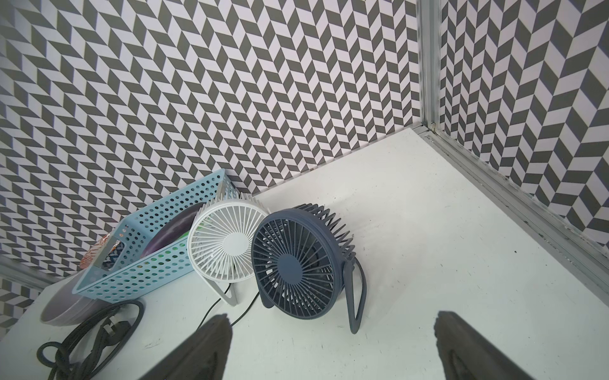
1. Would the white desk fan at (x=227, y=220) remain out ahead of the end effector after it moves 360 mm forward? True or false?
False.
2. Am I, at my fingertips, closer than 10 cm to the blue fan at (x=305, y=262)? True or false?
False.
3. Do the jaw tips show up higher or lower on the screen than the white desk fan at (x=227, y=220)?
Lower.
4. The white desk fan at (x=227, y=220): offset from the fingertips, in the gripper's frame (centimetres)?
Left: 14 cm / down: 8 cm / forward: 21 cm.
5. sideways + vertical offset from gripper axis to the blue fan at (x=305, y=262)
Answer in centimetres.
Left: 2 cm / down: 8 cm.
